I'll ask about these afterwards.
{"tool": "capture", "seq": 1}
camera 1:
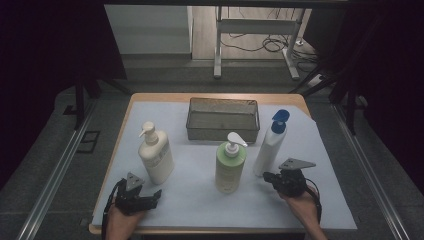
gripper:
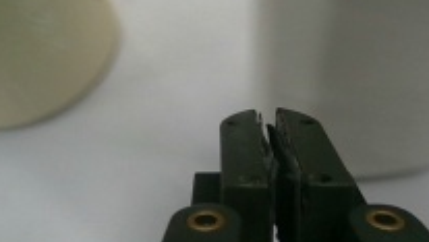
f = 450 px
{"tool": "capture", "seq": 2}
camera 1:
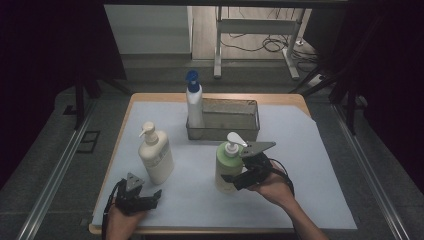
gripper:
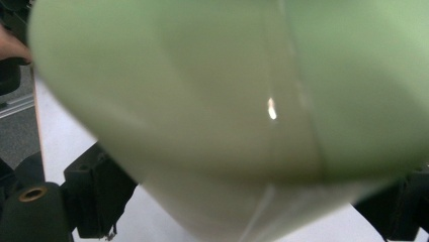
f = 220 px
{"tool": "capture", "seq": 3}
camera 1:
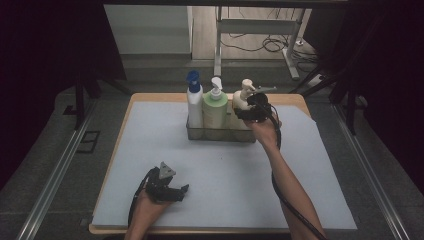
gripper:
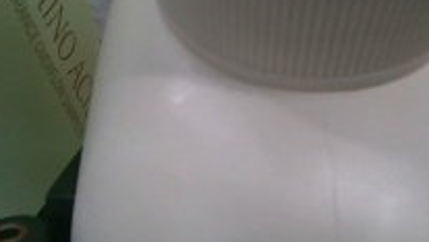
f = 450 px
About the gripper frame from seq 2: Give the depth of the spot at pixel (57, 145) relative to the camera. about 9.1 in
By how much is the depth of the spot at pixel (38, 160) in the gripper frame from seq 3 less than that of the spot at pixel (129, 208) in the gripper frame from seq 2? 2.7 in
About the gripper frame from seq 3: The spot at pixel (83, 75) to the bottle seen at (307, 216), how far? about 3.3 in
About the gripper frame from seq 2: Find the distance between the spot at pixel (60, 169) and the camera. about 8.5 in
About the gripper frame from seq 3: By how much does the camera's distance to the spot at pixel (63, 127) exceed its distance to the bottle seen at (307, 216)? about 2.5 in
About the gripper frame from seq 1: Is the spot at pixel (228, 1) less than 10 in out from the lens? yes
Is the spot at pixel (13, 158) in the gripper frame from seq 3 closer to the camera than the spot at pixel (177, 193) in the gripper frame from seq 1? yes
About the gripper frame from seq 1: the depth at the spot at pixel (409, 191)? about 5.4 in
